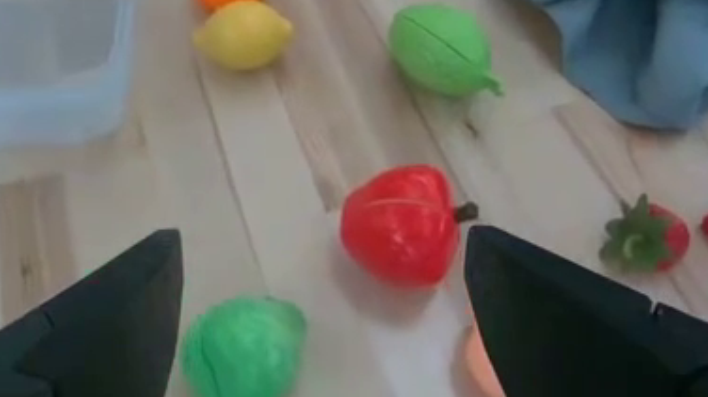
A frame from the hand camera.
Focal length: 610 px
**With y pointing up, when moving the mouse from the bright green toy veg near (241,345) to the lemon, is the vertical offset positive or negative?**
positive

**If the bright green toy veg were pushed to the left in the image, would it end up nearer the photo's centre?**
no

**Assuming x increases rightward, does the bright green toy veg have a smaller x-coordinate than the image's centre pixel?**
yes

